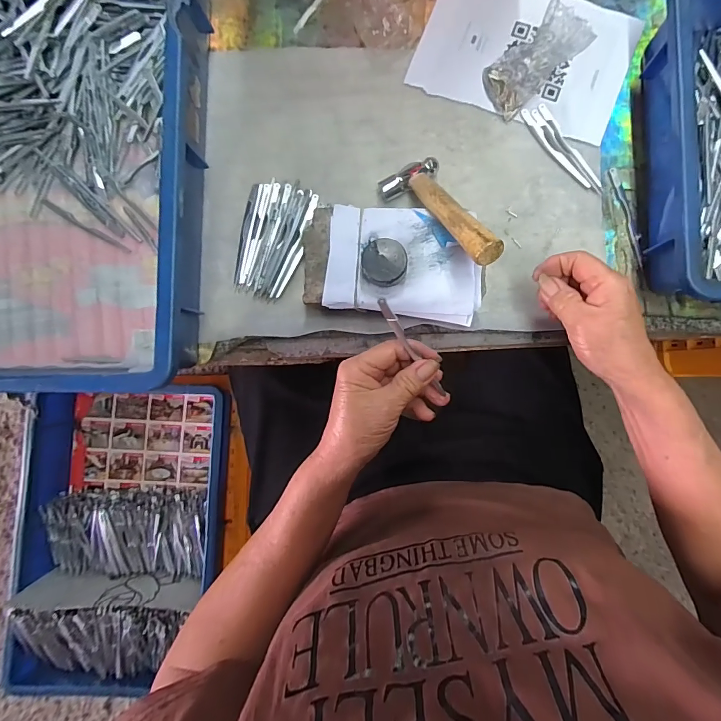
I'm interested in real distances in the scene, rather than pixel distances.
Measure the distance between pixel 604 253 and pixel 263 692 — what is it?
0.429 m

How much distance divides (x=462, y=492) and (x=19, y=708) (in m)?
1.097

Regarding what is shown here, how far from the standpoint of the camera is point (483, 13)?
0.368 meters

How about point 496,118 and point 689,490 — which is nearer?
point 689,490

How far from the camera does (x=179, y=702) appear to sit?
10.66 inches

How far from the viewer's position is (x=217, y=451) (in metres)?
0.612

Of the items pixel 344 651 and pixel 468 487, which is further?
pixel 468 487

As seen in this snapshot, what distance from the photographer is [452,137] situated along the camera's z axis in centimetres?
37.6

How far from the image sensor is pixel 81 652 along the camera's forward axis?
603 millimetres

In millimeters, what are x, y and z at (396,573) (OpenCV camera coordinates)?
(26, 136, 269)

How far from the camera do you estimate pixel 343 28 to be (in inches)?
15.11

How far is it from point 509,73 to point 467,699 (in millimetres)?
494

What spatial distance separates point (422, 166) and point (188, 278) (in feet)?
0.788

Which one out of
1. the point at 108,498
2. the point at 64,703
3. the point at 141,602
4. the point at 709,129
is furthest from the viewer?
the point at 64,703

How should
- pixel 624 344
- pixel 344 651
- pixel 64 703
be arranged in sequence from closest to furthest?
pixel 344 651 → pixel 624 344 → pixel 64 703

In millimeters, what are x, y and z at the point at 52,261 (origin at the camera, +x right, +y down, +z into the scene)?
(-298, -101, 412)

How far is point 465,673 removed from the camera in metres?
0.215

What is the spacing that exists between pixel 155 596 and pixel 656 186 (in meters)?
0.786

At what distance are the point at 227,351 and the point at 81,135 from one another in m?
0.255

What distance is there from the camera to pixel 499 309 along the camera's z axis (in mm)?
368

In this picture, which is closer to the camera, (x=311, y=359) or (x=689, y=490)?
(x=689, y=490)

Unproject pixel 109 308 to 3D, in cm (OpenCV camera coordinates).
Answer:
(-23.9, -5.4, 40.6)

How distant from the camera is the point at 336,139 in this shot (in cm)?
39.0
